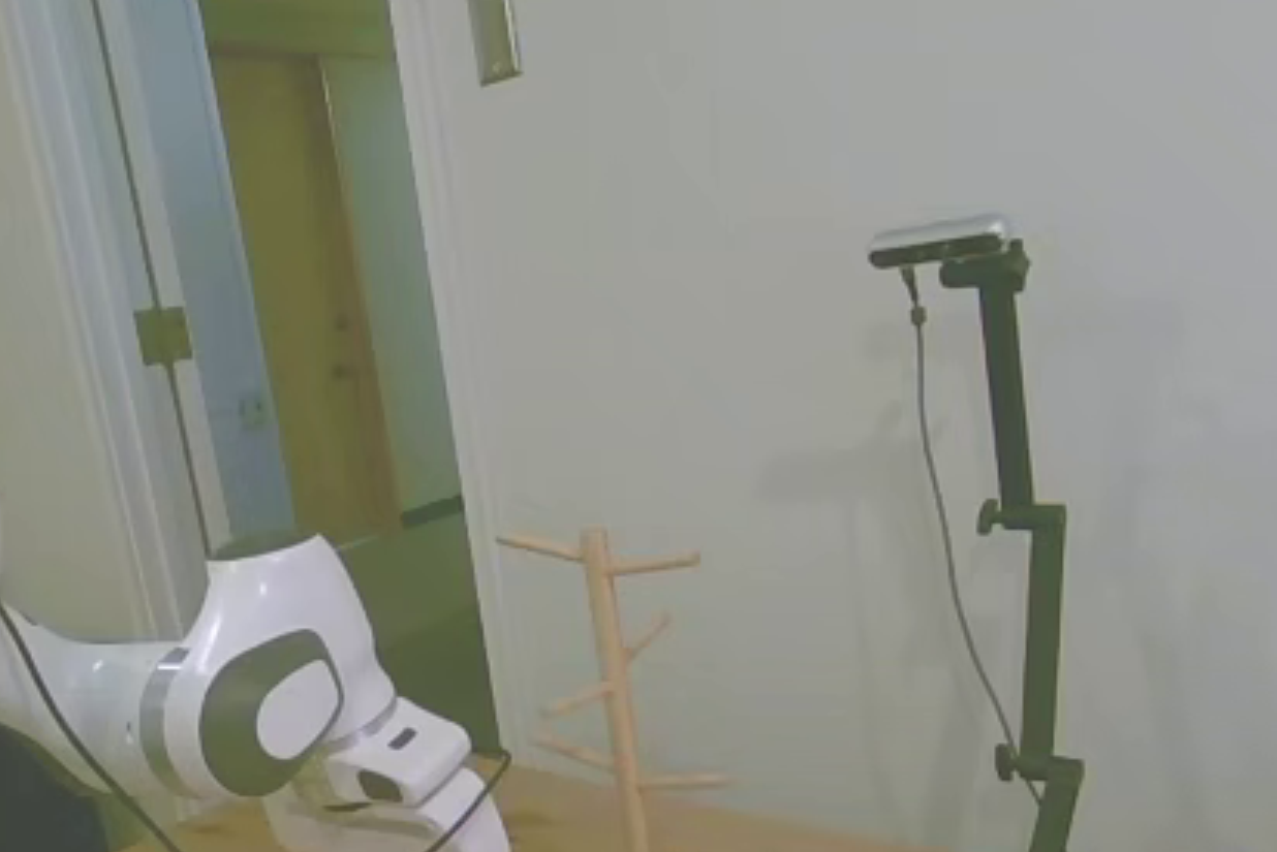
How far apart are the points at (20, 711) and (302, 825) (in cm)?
24.1
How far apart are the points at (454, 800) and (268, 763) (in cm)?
13.6
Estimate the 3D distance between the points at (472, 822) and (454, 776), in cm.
3.2
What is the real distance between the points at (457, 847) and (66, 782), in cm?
24.3
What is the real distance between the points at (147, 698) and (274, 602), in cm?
9.1
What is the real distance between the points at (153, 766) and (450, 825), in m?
0.185
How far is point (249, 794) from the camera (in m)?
0.693
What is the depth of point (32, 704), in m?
0.698
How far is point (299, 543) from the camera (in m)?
0.740
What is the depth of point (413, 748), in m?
0.777
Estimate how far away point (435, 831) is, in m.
0.787
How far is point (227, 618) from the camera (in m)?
0.709
